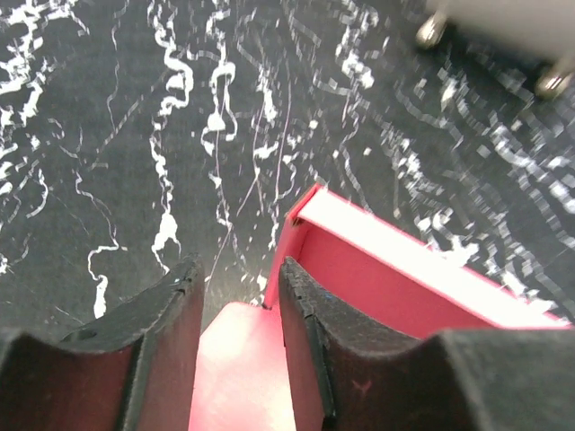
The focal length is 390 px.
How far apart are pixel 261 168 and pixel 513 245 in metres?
0.181

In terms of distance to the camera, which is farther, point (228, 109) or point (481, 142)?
point (481, 142)

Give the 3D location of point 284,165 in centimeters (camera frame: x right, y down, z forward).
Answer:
(-0.3, -3.7, 29.0)

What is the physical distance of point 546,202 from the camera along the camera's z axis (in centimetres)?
31.4

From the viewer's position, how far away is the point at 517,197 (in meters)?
0.311

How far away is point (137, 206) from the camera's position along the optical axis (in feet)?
0.801

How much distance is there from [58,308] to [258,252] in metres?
0.117

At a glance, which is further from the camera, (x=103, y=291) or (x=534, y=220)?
(x=534, y=220)

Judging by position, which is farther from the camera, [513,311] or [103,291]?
[103,291]

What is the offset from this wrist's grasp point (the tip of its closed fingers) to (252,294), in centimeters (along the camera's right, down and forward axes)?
(-0.2, 2.7, 7.5)

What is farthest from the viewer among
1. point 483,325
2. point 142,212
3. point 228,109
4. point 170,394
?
point 228,109

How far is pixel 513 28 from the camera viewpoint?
1.236ft

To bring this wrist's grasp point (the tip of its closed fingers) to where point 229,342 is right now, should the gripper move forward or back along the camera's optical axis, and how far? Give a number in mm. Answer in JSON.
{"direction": "forward", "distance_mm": 55}

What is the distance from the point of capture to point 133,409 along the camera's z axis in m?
0.058

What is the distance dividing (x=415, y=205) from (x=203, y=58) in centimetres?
22.9

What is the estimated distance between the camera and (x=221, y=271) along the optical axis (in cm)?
22.8

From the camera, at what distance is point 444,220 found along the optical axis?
0.284 m

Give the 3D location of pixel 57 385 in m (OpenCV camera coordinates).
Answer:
(-0.026, 0.019, 0.041)

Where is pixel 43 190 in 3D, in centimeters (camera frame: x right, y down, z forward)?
(-16.0, -1.6, 23.9)

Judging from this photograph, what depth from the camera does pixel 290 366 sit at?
0.117 meters

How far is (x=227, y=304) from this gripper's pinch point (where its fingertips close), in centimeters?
7.6

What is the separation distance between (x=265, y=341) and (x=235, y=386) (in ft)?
0.092

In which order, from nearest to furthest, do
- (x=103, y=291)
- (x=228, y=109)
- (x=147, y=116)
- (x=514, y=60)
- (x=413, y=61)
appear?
(x=103, y=291), (x=147, y=116), (x=228, y=109), (x=413, y=61), (x=514, y=60)

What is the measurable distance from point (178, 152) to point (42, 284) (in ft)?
0.419

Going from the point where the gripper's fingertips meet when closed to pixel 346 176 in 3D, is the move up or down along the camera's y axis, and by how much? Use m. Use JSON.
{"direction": "up", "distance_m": 0.048}

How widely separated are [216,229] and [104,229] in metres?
0.070

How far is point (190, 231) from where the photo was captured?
24.1cm
